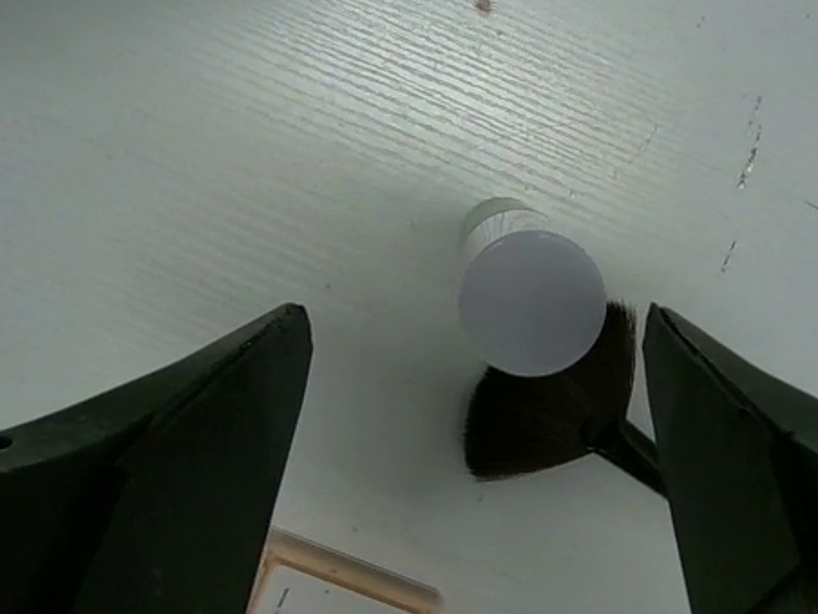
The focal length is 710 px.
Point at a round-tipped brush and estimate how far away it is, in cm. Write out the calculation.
Pixel: (527, 424)
Edges: (465, 428), (628, 400)
Size in the image = √((628 − 465)² + (428 − 400)²) = 165 px
Real size ≈ 6.0 cm
Distance = focal length × real size / size in the image = 710 × 6.0 / 165 = 25.8 cm
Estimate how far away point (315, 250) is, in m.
0.253
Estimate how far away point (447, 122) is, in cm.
25.1
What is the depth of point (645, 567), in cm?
27.4
